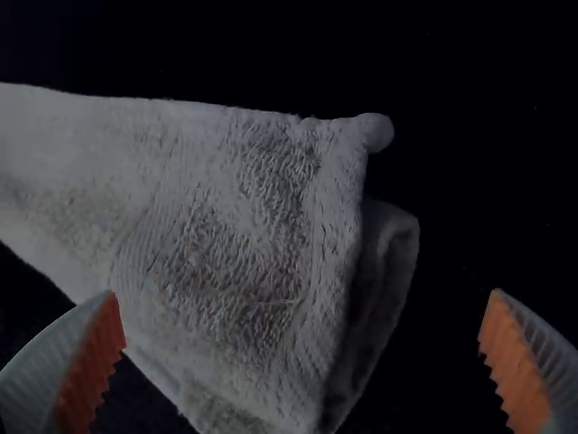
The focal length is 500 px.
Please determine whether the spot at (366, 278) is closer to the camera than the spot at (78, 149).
yes
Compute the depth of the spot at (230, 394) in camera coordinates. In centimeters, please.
around 16.3 centimetres
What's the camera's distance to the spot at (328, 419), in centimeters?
around 14.8 centimetres
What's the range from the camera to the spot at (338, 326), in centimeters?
around 14.8 centimetres
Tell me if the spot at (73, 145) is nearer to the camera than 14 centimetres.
no
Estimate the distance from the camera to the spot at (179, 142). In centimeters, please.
around 19.3 centimetres
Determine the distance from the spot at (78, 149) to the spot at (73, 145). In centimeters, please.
around 0.6 centimetres
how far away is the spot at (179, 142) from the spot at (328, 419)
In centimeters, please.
around 11.9 centimetres
